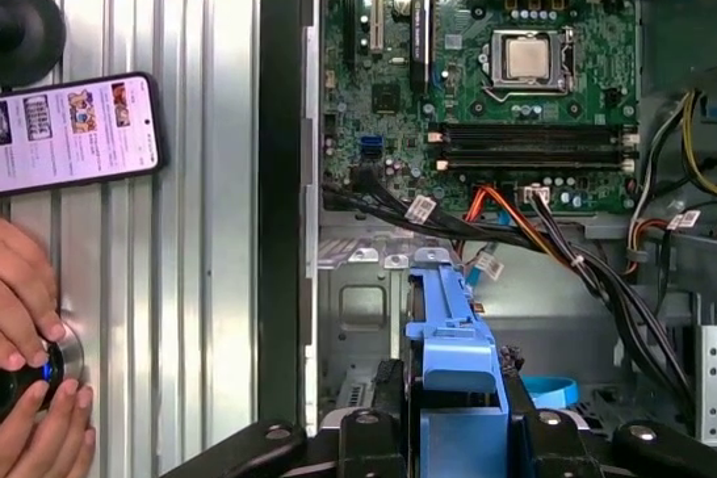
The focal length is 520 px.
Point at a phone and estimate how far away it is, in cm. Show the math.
Location: (88, 131)
Edges: (70, 82), (84, 182)
Span in the image = sqrt((84 - 70)^2 + (182 - 82)^2) = 101 px
Real span: about 7.8 cm
Distance = focal length * real span / span in the image = 520 * 7.8 / 101 = 40.2 cm
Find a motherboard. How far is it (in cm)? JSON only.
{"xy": [479, 24], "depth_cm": 40.3}
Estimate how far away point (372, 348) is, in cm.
41.1
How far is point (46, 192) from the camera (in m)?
0.408
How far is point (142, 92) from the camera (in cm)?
39.8
